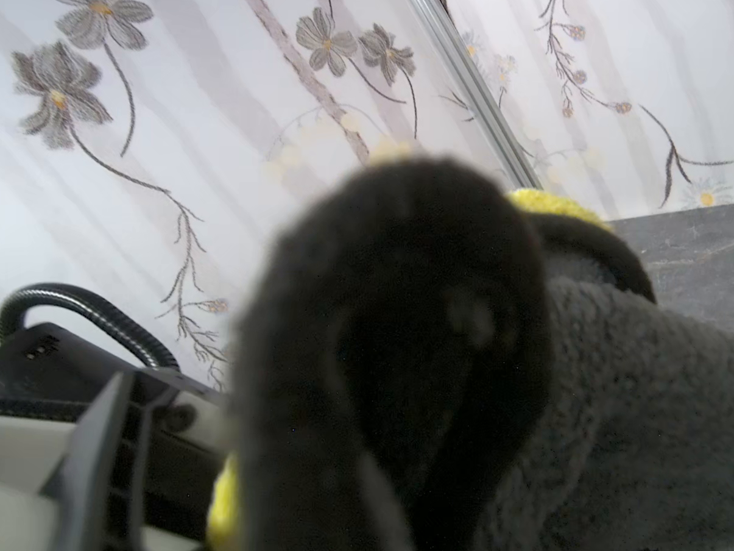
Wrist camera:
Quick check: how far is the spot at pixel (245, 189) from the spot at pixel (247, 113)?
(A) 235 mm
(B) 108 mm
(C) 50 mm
B
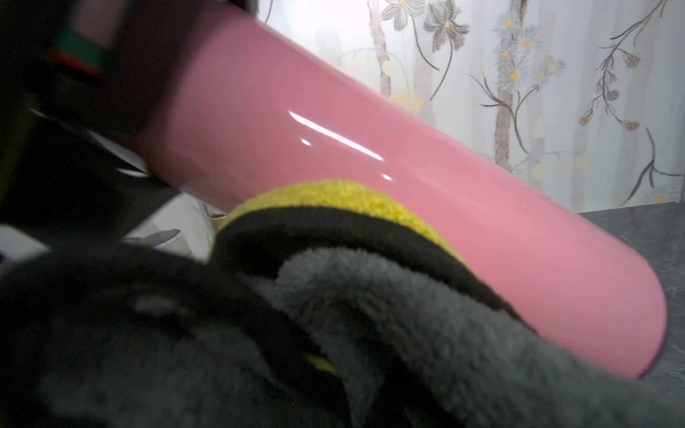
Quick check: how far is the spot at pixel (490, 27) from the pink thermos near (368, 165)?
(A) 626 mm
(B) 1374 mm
A
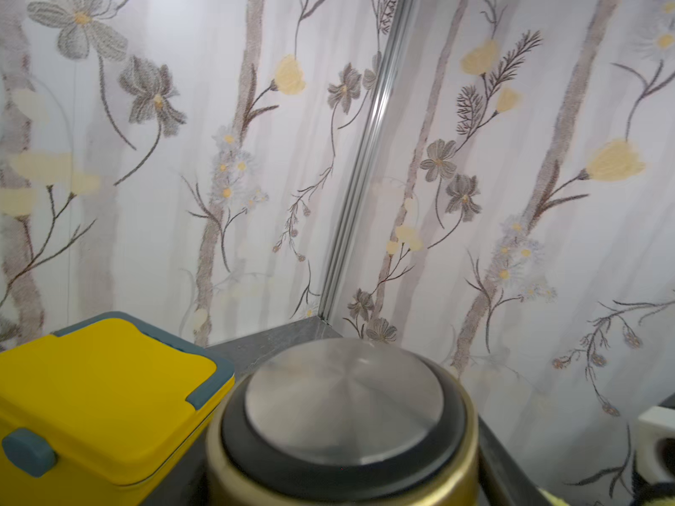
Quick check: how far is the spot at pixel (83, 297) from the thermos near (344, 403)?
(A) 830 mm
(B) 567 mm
B
